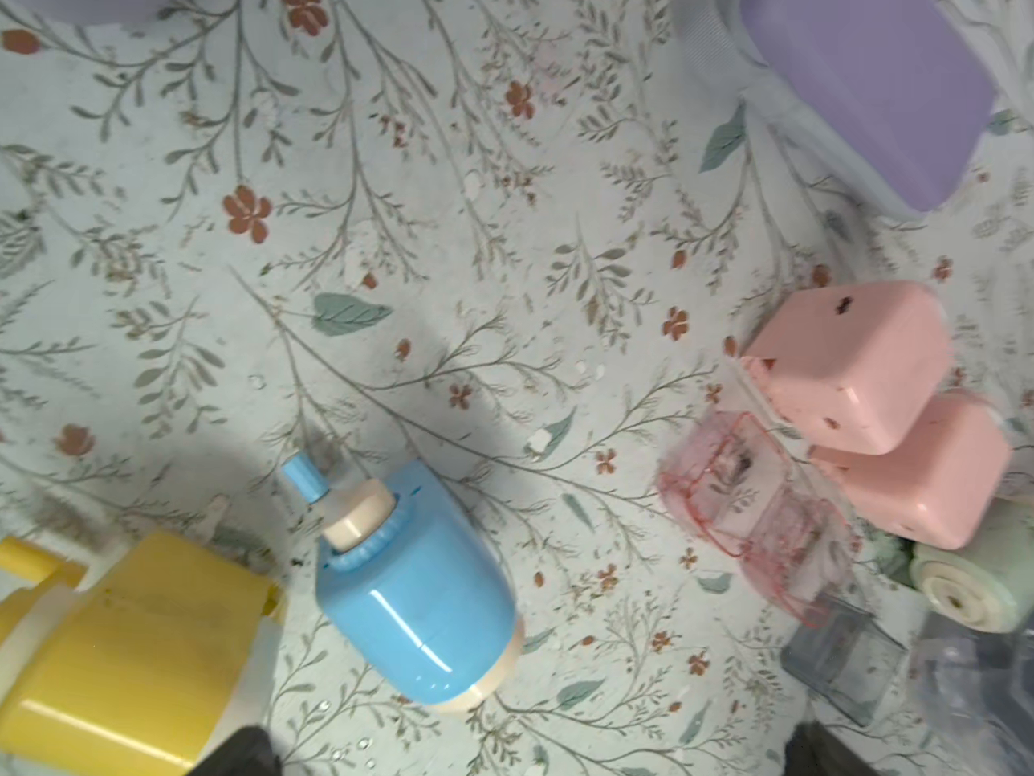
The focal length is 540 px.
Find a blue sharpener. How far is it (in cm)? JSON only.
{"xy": [419, 588], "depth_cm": 17.4}
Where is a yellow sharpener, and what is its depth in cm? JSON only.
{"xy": [120, 647], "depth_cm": 15.4}
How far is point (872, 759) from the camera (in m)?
0.420
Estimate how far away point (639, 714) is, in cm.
32.7
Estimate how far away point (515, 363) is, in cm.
26.3
